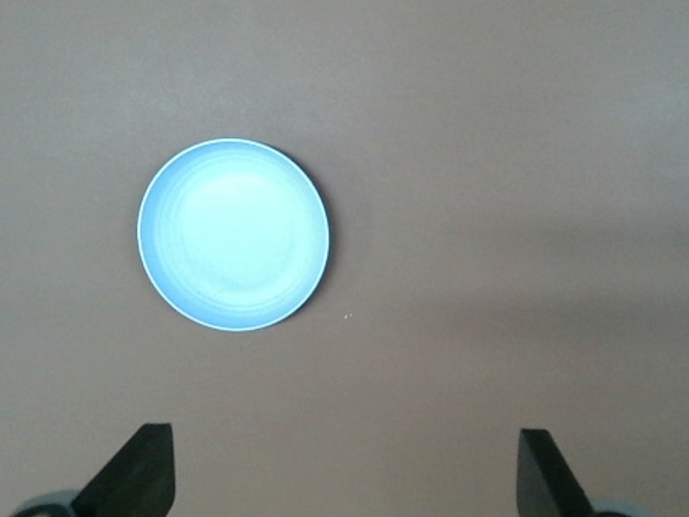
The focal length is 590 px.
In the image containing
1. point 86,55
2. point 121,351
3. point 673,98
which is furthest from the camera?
point 121,351

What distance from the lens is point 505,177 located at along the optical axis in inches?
23.28

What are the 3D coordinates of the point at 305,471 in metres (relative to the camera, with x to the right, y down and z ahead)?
(-0.043, 0.239, 0.667)

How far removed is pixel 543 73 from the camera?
1.871 feet

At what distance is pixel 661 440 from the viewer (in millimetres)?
619

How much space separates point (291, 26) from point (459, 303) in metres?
0.33

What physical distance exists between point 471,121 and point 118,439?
526 mm

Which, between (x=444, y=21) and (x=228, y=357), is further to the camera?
(x=228, y=357)

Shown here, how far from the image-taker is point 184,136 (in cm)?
61.9

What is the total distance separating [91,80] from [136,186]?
11.8 centimetres

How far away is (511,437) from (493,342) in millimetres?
110

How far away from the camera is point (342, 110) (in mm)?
598

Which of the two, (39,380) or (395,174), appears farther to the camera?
(39,380)

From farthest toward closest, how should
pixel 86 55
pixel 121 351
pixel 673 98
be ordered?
pixel 121 351 > pixel 86 55 > pixel 673 98

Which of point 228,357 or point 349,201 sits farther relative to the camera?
point 228,357

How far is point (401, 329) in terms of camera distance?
62.9 cm

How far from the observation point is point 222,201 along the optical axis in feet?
2.04

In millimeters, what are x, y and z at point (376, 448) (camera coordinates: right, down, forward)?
(36, 211, 654)

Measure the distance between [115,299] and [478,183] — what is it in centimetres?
41.2

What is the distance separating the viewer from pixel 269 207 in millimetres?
616

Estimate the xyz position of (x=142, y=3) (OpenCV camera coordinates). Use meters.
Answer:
(-0.206, -0.260, 0.601)

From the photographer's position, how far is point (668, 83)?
0.56 meters

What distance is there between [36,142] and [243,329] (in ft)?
0.97
